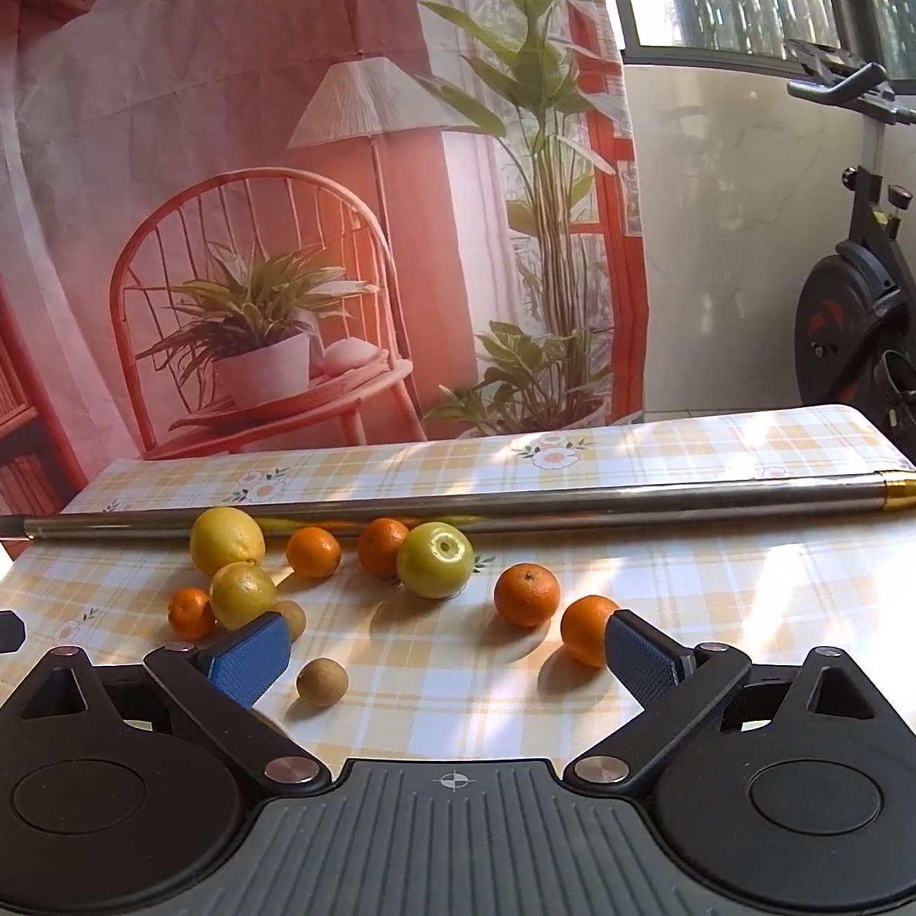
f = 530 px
Give me the width of the green apple located at 435,558, please. Answer in centimetres. 4.4 cm
Guess how far the exercise bike located at 865,348 is from the lens. Answer in centimetres. 77.5 cm
Compute the norm of the vector from the green apple located at 435,558 to the small orange located at 313,552. Answer in centimetres. 9.3 cm
How far does the camera sit from the green apple located at 435,558? Answer in centimetres. 30.7 cm
camera to the small orange located at 313,552 distance pls
Answer in centimetres. 34.9 cm
